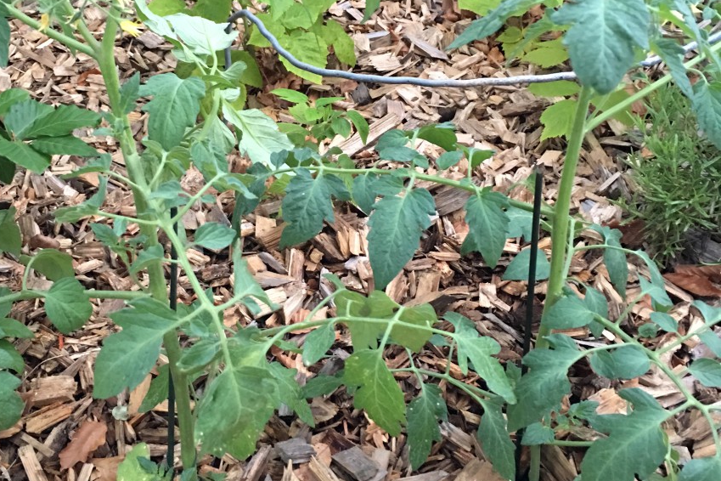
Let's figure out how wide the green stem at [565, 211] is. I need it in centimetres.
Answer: Looks like 1.1 cm.
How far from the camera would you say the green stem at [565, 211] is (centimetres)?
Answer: Maybe 100.6 cm.
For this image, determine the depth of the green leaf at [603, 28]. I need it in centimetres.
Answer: About 80.6 cm from the camera.
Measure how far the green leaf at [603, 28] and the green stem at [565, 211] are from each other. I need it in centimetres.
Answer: Straight line: 23.6 cm.
